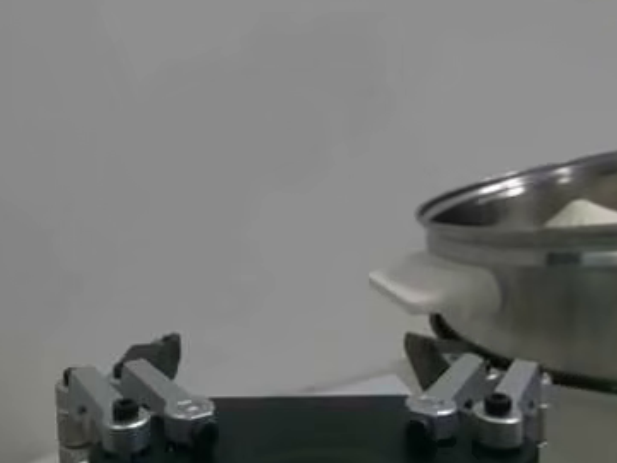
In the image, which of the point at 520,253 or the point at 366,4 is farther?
the point at 366,4

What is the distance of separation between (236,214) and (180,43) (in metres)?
0.198

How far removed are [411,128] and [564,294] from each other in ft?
1.376

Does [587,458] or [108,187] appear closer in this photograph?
[587,458]

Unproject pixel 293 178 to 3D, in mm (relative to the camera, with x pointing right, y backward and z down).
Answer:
(-19, -639, -61)

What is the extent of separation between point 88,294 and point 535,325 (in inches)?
19.38

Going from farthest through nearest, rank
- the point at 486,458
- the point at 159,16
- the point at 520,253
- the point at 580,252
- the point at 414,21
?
the point at 414,21 → the point at 159,16 → the point at 520,253 → the point at 580,252 → the point at 486,458

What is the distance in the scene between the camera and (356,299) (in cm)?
67.0

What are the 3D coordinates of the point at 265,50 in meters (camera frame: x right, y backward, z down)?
(-0.048, -0.615, -0.201)

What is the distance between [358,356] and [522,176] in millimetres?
305

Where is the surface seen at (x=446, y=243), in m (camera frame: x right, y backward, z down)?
(0.078, -0.327, 0.006)

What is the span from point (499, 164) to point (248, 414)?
0.577 m

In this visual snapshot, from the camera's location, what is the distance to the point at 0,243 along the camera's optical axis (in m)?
0.593

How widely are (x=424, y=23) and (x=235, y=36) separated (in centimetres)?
21.7

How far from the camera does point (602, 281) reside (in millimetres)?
248

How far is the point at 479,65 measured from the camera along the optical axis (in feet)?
2.160

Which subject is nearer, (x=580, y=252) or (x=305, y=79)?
(x=580, y=252)

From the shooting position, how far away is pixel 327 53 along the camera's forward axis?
2.057 feet

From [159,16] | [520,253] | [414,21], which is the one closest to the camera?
[520,253]

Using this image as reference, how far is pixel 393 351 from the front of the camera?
0.685 meters

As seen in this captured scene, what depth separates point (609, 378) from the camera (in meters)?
0.258

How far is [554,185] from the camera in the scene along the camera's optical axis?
47.8 centimetres

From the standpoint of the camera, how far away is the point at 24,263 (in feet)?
1.970
